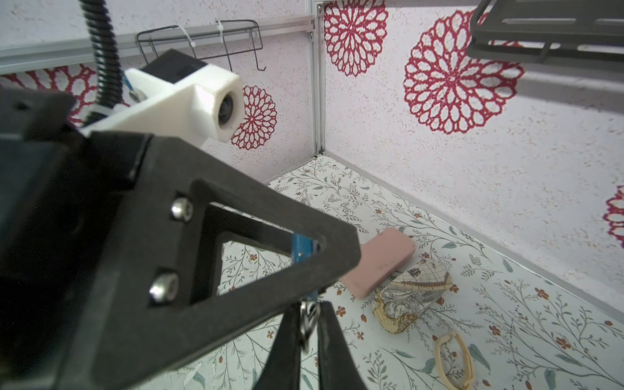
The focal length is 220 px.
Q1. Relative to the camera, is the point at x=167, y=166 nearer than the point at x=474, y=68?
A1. yep

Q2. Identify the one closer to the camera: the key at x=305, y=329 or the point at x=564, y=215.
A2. the key at x=305, y=329

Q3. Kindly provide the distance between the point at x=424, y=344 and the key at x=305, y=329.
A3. 36.2cm

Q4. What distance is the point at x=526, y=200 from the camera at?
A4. 42.7cm

